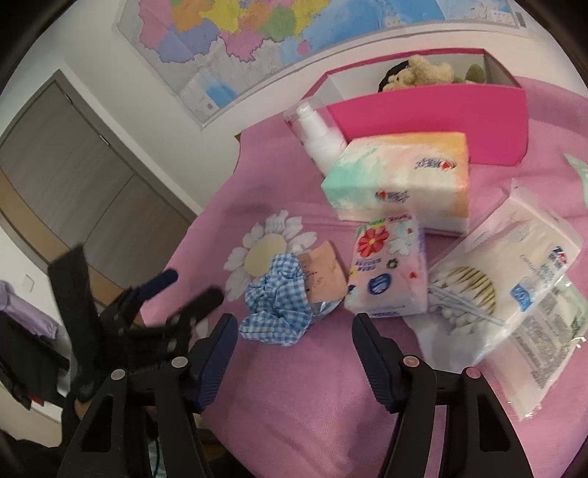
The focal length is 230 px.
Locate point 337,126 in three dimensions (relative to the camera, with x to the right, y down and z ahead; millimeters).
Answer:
(45, -140, 208)

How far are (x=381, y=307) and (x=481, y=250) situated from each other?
8.7cm

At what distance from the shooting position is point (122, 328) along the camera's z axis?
5.27 inches

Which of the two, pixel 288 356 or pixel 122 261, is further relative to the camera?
pixel 122 261

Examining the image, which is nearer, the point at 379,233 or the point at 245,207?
the point at 379,233

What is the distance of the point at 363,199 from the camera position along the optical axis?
17.8 cm

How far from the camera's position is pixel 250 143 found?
54.9 cm

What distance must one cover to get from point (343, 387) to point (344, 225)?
149 mm

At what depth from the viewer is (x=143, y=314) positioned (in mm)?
386

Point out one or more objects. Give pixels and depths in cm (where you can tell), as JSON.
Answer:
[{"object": "door", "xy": [85, 183]}, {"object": "flowered tissue packet", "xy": [386, 268], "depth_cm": 13.7}, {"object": "pink daisy blanket", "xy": [294, 385], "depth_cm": 15.6}, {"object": "small beige packet", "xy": [326, 276], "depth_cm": 18.9}, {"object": "pink box", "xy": [441, 121], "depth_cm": 15.2}, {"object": "large tissue pack", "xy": [400, 180], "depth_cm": 14.5}]

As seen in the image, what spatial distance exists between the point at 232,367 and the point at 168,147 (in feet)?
3.601

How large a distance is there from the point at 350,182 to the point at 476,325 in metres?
0.141

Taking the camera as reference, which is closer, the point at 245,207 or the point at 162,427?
the point at 162,427

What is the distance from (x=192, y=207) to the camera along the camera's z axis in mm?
1367

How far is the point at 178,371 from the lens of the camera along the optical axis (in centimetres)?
6.5

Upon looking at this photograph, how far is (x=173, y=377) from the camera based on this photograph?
0.062 metres

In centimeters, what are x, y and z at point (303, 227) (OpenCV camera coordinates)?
(0.9, -3.6, 25.7)

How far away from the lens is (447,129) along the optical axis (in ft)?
0.509
